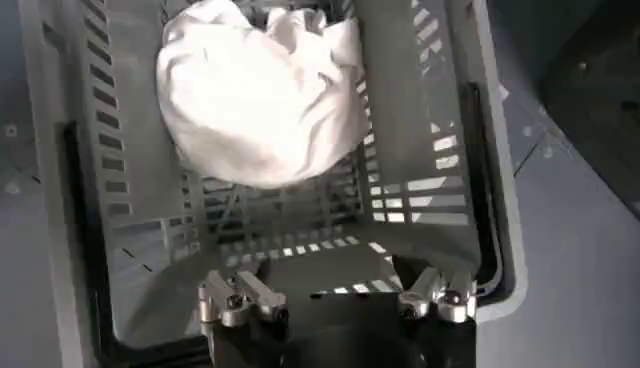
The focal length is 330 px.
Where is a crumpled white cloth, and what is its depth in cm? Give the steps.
Location: (262, 85)
Opposite edges: (157, 94), (358, 94)
Size in pixels = 358 - 157 = 201 px
Actual size ~ 22.4 cm
Distance from the camera = focal length * actual size / size in pixels = 330 * 22.4 / 201 = 36.8 cm
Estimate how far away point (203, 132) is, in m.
0.348
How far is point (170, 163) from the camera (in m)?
0.355
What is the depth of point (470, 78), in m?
0.243
